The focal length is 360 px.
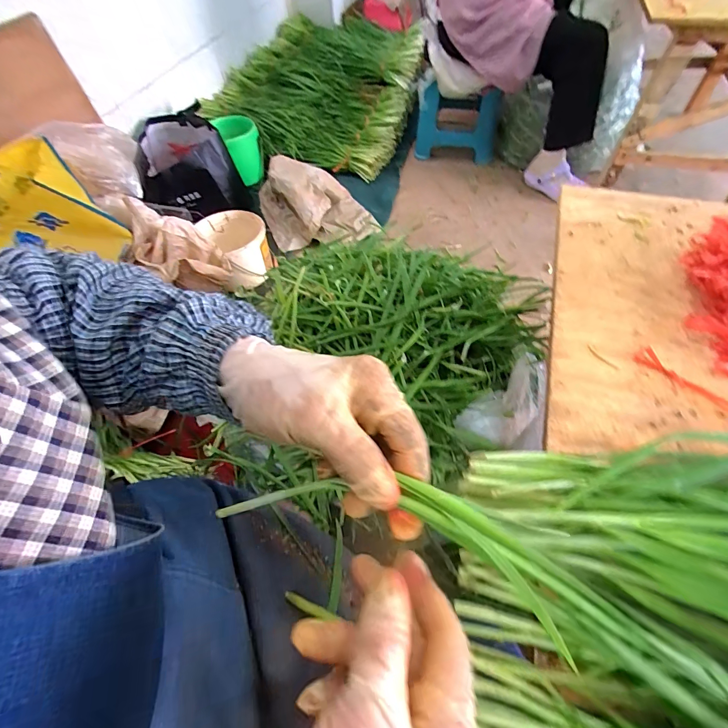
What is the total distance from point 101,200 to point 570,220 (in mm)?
1024

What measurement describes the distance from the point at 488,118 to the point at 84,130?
1244mm

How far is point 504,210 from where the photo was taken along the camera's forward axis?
1.203 metres

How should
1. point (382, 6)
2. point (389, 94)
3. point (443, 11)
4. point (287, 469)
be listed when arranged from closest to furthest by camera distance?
1. point (287, 469)
2. point (443, 11)
3. point (389, 94)
4. point (382, 6)

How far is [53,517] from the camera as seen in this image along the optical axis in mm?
176

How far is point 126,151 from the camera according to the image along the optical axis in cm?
97.6

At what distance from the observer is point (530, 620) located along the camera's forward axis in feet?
0.743

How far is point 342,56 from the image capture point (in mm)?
1285

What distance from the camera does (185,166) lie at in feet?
3.532

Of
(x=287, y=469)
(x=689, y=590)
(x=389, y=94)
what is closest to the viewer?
(x=689, y=590)

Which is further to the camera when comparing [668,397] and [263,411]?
[668,397]

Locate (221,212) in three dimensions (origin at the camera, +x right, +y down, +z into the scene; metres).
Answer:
(-0.409, -0.436, 1.031)

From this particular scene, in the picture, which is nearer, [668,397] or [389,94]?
[668,397]

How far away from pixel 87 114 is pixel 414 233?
0.981 metres

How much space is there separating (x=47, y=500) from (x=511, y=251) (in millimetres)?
1241

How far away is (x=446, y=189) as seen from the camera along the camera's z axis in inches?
51.99

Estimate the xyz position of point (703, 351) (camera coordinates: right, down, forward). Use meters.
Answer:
(0.309, -0.011, 0.326)

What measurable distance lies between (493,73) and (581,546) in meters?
1.335

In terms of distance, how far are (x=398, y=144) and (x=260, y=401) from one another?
1.554 metres

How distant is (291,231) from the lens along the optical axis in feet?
3.827

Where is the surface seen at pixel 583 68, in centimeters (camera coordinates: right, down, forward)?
(62.3, -83.8, 101.5)

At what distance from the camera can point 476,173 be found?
52.25 inches

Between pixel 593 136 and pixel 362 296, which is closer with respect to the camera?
pixel 362 296
